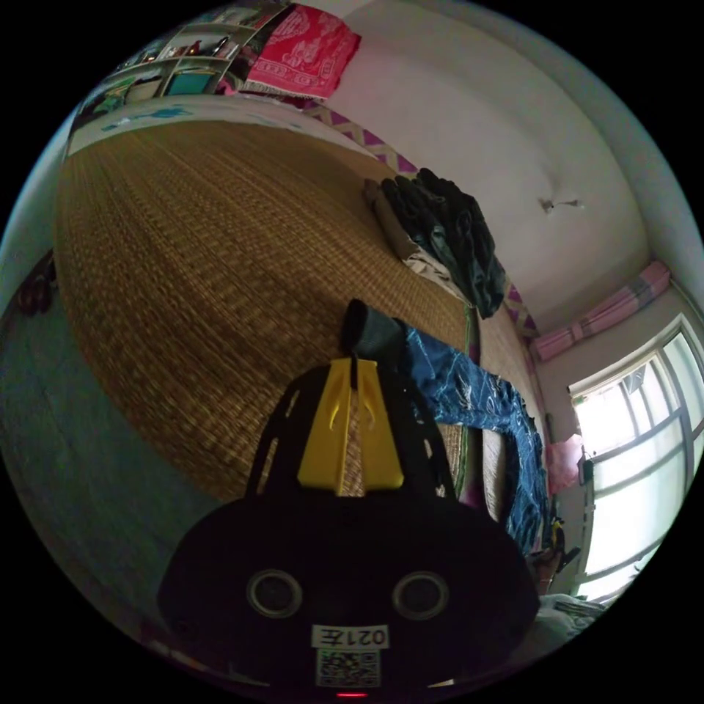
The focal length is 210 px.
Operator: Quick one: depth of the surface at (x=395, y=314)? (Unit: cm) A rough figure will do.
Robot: The surface at (x=395, y=314) sits about 43 centimetres away.
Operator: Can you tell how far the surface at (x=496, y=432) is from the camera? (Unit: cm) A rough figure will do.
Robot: About 58 centimetres from the camera.
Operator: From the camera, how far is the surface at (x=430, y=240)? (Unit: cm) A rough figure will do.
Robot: About 53 centimetres from the camera.
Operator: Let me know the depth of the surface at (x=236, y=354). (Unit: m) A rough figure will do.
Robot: It's about 0.21 metres away.
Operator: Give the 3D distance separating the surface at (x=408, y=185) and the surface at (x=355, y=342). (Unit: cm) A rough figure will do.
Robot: Around 66 centimetres, point to point.
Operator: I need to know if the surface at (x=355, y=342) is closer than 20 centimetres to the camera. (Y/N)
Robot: N
